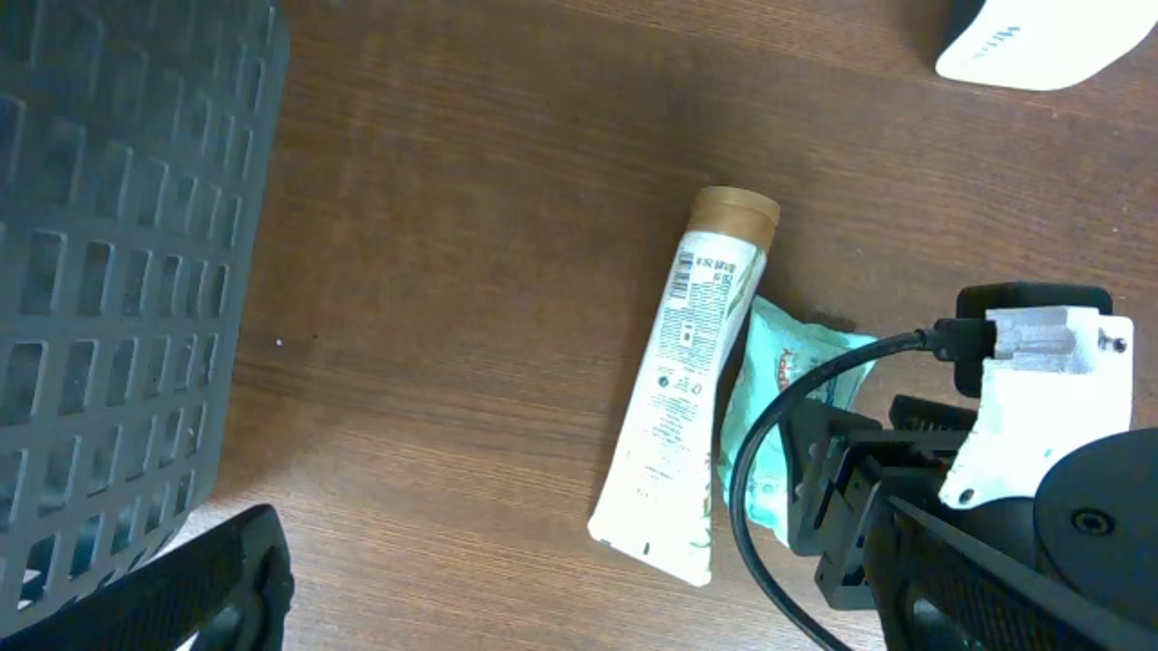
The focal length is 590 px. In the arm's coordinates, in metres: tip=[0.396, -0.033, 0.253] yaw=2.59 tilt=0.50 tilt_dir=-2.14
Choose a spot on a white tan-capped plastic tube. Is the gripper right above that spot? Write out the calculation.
White tan-capped plastic tube: pixel (654, 509)
Spot straight below the gripper: (573, 399)
Offset right in the picture ≈ 0.045 m
Offset up in the picture ≈ -0.057 m
Picture right, in the arm's axes = (cos(yaw), sin(yaw)) = (cos(2.59), sin(2.59)) = (-0.852, 0.524)
Picture up, in the arm's axes = (-sin(yaw), cos(yaw)) = (-0.524, -0.852)
Move = offset right × picture right + offset up × picture up = 0.045 × (-0.852, 0.524) + (-0.057) × (-0.524, -0.852) = (-0.008, 0.072) m
Target = tip + move = (0.396, -0.033) + (-0.008, 0.072) = (0.388, 0.039) m
Length of the move = √((-0.008)² + 0.072²) = 0.072 m
Lined up (within 0.02 m)? 0.072 ≥ 0.02, so no
